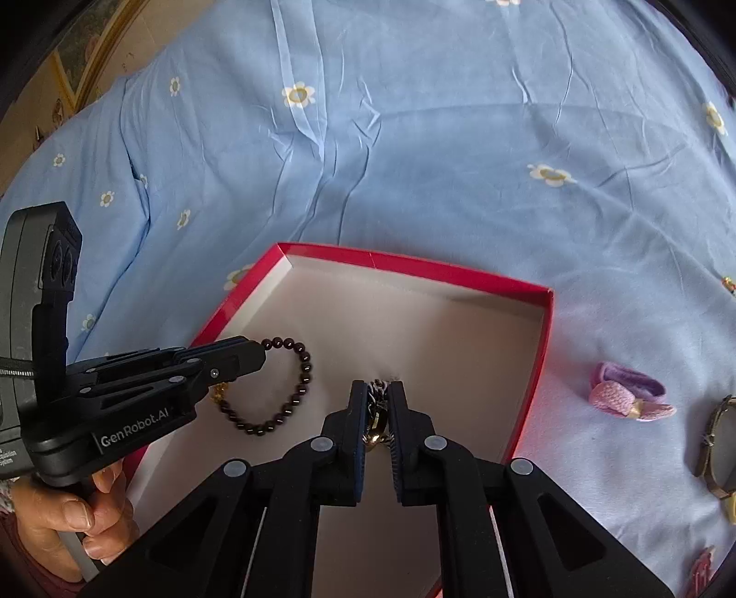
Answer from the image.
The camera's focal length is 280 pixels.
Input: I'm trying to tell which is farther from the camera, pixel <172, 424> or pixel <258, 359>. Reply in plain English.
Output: Of pixel <172, 424> and pixel <258, 359>, the camera is farther from pixel <258, 359>.
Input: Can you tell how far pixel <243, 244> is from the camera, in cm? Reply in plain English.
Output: Seen from the camera, pixel <243, 244> lies at a depth of 32 cm.
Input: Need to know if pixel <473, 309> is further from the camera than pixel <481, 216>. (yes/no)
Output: no
